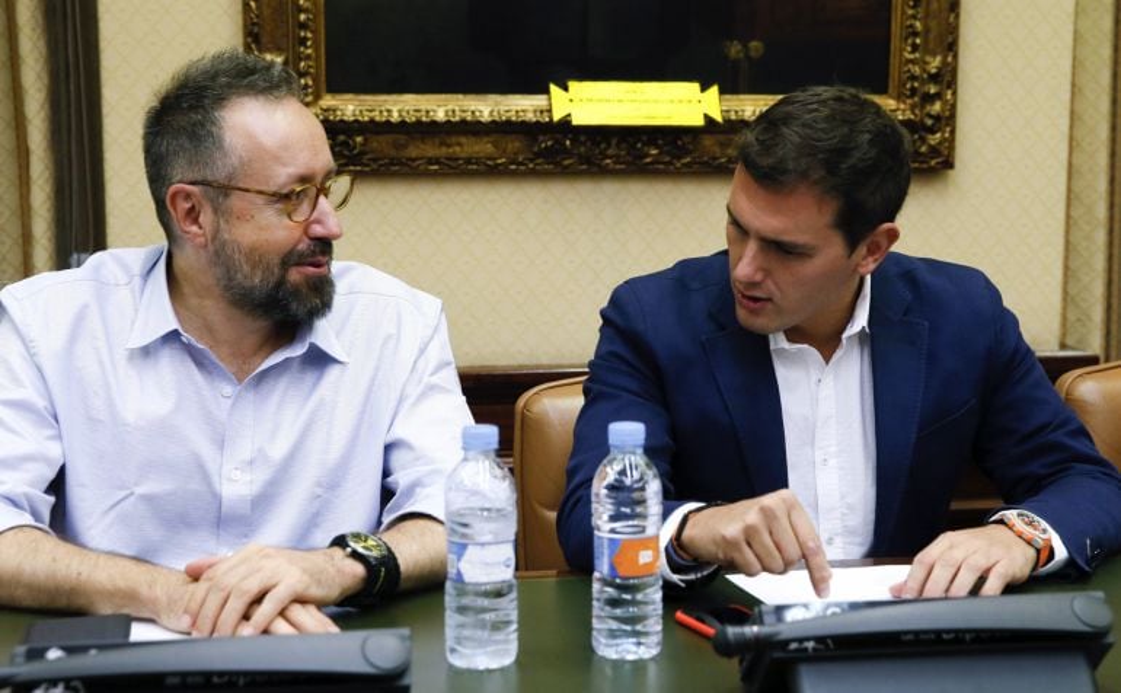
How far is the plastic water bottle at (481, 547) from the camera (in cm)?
133.9
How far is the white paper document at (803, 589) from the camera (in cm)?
156.8
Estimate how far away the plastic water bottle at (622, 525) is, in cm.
134.6
